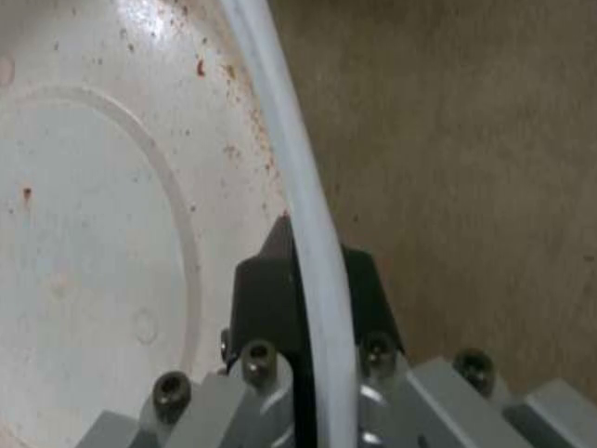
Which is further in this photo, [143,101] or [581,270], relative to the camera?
[581,270]

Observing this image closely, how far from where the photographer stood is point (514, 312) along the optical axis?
682 millimetres

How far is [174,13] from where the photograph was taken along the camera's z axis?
153 mm

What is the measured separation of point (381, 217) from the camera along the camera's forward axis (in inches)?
28.75

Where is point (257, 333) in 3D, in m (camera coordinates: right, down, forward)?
(-0.009, 0.018, 0.099)

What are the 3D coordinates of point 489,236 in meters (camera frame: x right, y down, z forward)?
(0.277, 0.013, 0.684)

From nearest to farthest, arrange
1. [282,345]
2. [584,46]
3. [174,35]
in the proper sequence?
[282,345] → [174,35] → [584,46]

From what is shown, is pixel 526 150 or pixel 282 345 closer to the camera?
pixel 282 345

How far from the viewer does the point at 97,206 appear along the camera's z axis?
164 millimetres

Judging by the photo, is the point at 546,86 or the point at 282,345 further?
the point at 546,86

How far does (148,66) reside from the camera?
0.16 metres

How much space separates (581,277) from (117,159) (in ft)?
2.21

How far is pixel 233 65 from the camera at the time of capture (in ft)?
0.51

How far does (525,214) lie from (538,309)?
102 millimetres

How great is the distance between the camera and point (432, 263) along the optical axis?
71.2 centimetres

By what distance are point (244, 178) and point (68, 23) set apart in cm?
7.9

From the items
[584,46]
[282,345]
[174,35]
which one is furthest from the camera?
[584,46]

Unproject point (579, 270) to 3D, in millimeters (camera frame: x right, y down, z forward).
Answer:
(384, 47, 654)

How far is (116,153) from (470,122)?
612 mm

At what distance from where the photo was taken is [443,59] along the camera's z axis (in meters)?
0.68

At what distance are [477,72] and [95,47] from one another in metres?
0.62

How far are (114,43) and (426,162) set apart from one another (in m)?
0.60

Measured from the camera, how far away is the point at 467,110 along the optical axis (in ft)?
2.22
